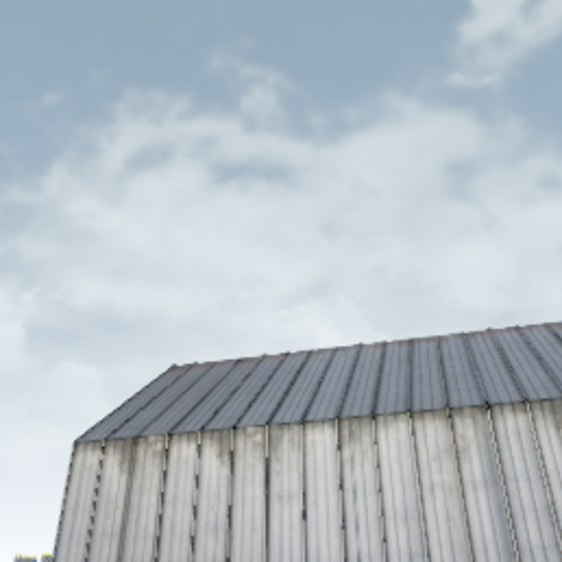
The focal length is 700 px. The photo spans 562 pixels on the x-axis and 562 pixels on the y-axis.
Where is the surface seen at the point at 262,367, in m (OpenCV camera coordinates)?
(-1.16, 4.78, 39.59)

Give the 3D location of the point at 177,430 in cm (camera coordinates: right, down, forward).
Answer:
(-453, 636, 3046)

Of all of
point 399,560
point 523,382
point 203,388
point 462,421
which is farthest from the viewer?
point 203,388

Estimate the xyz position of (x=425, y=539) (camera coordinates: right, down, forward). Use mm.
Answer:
(4963, 8959, 25565)

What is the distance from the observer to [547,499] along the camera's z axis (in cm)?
2529

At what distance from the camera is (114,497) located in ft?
95.8

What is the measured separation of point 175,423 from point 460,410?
12259 millimetres

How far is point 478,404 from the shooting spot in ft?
91.0

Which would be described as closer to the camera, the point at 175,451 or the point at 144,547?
the point at 144,547

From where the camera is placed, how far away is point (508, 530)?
25.1 meters

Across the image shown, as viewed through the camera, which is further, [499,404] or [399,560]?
[499,404]

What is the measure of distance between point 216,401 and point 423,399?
1007cm

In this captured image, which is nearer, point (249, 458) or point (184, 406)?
point (249, 458)

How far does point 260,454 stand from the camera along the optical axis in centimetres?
2867

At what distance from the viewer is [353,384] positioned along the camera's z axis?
33.2 metres

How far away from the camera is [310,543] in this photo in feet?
86.7

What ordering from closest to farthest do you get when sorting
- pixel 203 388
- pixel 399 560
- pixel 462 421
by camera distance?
1. pixel 399 560
2. pixel 462 421
3. pixel 203 388

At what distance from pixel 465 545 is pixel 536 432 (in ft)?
16.0

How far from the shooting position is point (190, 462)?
1150 inches

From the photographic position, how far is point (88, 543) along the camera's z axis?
93.0ft

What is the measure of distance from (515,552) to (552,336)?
566 inches

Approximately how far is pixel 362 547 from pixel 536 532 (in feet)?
19.5

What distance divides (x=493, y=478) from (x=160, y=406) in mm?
16117
